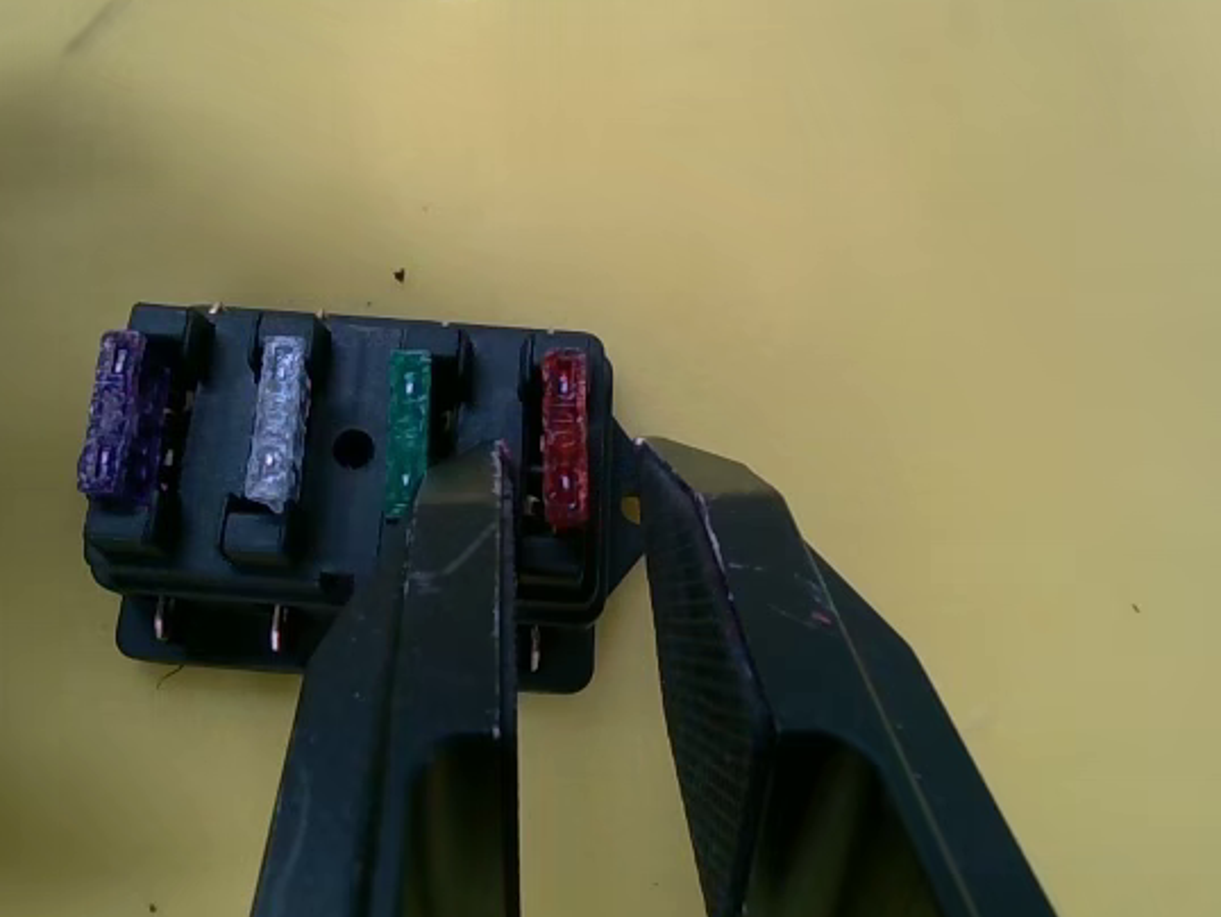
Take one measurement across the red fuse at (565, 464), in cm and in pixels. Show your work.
Physical span ≈ 2.1 cm
Opposite edges: (565, 352), (565, 529)
Span in pixels = 529 - 352 = 177 px
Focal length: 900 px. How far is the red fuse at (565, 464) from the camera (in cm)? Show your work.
Depth = focal length * physical span / span in pixels = 900 * 2.1 / 177 = 10.7 cm
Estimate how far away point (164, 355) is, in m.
0.11
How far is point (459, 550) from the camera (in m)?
0.08
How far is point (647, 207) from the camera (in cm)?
14.5
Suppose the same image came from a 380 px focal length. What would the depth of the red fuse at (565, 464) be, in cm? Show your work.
Depth = focal length * physical span / span in pixels = 380 * 2.1 / 177 = 4.5 cm
